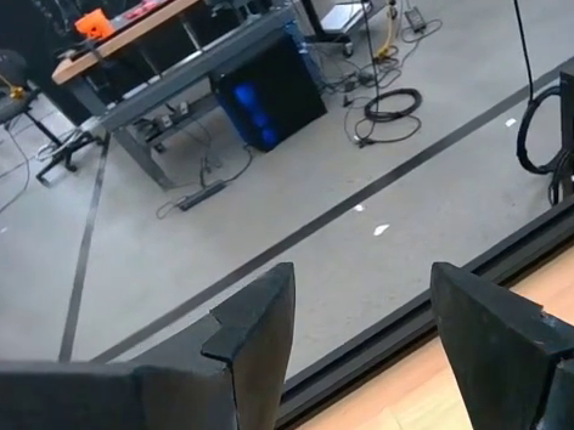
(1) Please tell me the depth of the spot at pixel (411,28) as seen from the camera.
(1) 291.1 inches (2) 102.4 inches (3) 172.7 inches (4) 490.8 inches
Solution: (2)
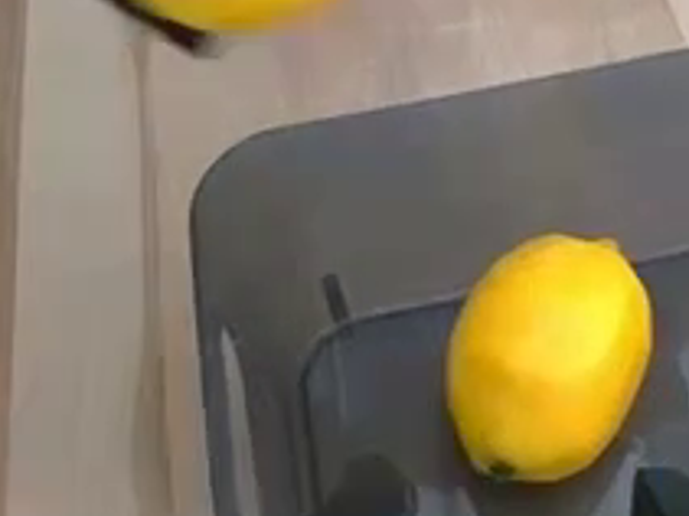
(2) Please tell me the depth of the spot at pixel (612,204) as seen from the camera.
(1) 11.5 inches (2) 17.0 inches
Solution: (1)
